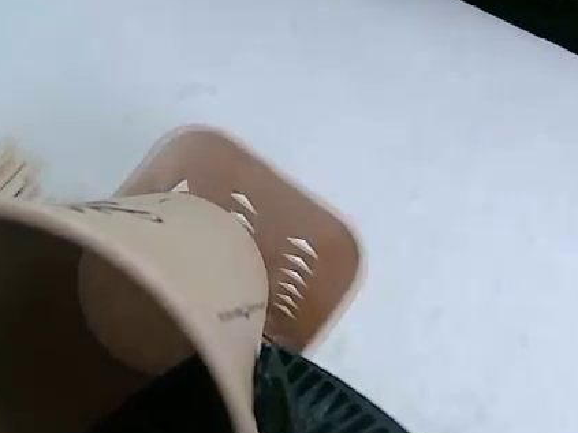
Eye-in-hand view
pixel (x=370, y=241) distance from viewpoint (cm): 36
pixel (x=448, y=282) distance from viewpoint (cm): 35
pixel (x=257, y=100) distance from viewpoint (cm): 39
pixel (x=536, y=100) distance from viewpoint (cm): 41
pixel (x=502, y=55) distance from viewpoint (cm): 42
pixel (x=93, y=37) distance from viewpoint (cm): 40
